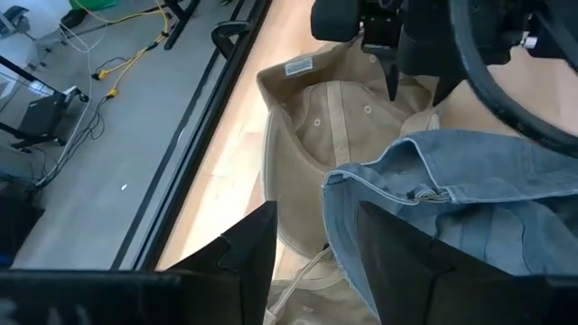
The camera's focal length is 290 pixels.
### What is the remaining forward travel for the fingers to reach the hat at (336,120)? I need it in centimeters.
21.8 cm

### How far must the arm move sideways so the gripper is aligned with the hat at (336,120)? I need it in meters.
right 0.037 m

